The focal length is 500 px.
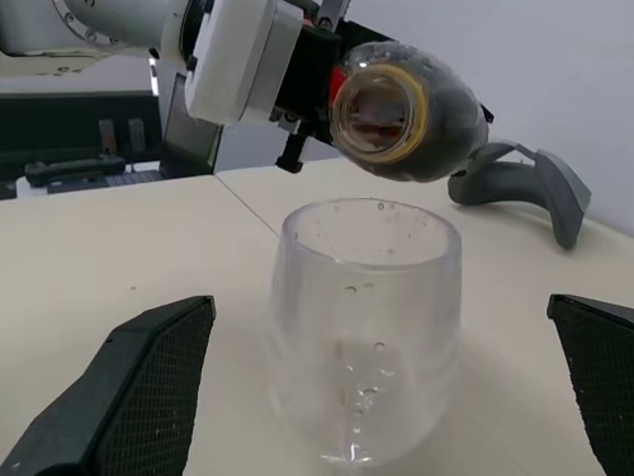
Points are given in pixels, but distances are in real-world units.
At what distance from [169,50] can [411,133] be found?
0.127m

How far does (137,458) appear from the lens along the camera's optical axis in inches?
2.56

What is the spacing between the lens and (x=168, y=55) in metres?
0.233

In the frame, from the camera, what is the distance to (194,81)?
0.568 ft

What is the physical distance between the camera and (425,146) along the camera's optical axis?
0.169 metres

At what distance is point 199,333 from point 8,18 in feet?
0.732

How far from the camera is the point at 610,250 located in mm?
575

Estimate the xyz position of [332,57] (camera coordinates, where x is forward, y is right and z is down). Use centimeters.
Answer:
(19.9, 0.6, -7.0)

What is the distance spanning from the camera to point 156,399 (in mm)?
72

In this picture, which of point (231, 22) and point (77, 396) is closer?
point (77, 396)

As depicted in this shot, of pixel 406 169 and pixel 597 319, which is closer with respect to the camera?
pixel 597 319

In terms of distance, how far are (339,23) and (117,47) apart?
0.114 metres

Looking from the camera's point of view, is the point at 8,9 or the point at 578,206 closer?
the point at 8,9

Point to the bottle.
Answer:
(408, 112)

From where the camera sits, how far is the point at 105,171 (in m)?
0.978

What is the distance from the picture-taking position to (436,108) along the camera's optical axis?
0.548ft

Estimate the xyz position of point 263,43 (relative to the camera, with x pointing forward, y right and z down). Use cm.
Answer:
(16.9, -1.8, -6.4)

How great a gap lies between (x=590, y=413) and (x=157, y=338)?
75 millimetres
